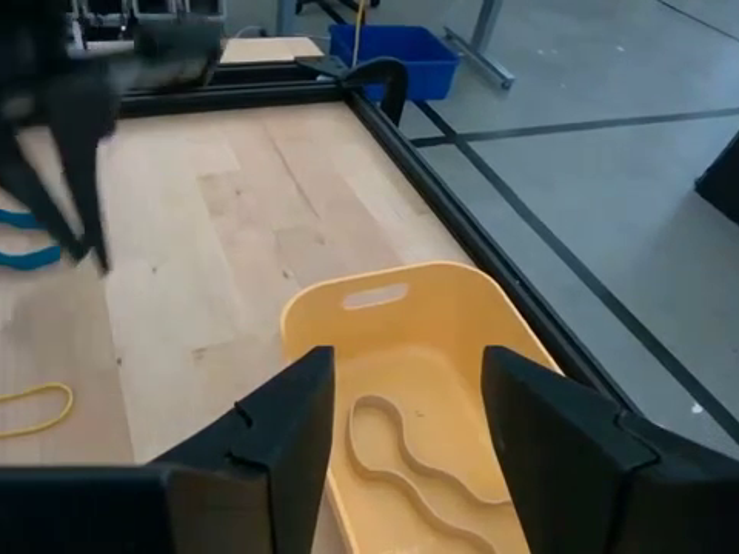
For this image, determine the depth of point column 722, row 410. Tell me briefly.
It's 148.4 cm away.
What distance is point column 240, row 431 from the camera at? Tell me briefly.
It's 6.7 cm away.
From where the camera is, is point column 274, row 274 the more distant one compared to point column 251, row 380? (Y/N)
Y.
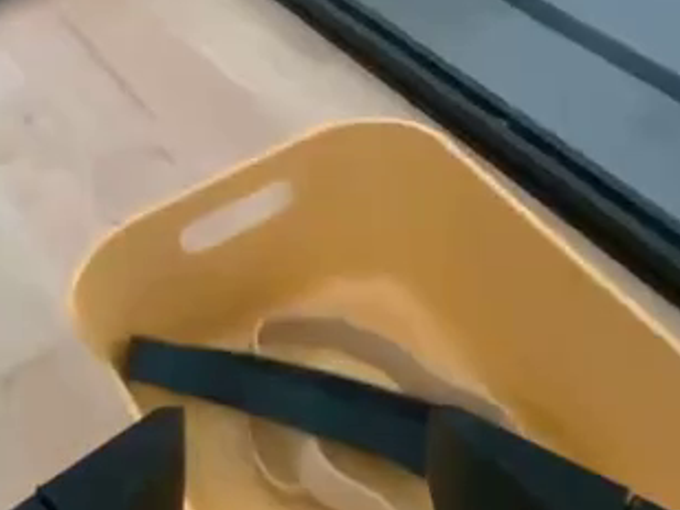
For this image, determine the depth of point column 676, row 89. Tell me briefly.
It's 171.0 cm away.
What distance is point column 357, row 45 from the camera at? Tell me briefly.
It's 41.9 cm away.
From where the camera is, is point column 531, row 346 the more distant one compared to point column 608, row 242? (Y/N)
N.
